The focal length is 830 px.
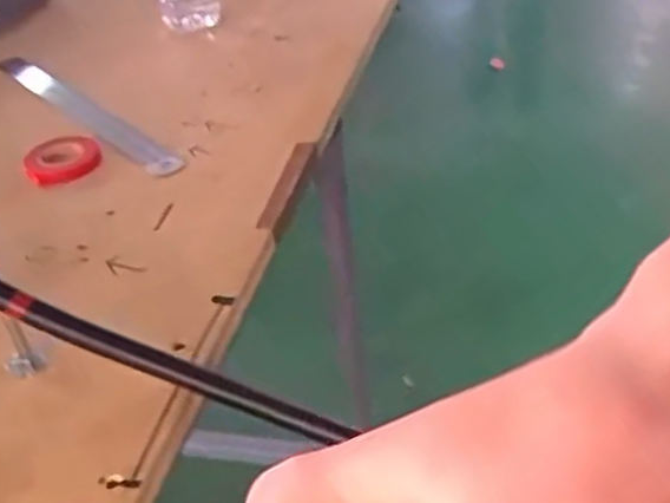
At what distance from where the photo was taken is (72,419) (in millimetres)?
454

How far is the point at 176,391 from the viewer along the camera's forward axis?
17.94 inches

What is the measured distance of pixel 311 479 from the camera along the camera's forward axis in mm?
169

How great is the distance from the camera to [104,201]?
24.93 inches

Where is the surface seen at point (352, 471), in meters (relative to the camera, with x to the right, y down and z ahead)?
(0.003, 0.044, 0.165)

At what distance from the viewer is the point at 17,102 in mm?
818

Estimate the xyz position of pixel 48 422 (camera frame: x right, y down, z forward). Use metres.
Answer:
(-0.154, 0.092, 0.454)

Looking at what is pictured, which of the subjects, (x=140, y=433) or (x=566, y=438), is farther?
(x=140, y=433)

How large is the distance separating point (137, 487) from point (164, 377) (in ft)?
0.204

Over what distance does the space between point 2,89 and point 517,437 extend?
818 mm

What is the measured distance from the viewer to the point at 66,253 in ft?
1.916

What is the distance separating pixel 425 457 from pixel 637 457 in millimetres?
39

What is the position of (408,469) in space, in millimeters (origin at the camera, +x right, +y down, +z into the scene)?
(14, 42, 159)

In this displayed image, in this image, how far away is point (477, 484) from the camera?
0.492 feet

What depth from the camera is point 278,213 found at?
59.5 cm

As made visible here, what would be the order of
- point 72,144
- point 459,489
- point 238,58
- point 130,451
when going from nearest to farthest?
1. point 459,489
2. point 130,451
3. point 72,144
4. point 238,58

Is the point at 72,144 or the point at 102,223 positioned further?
the point at 72,144

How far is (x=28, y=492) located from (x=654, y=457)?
13.47 inches

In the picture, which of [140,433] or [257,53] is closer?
[140,433]

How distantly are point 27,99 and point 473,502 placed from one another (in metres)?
0.769

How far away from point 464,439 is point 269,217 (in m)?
0.439

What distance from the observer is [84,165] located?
27.02 inches

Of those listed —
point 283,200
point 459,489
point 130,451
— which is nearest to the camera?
point 459,489
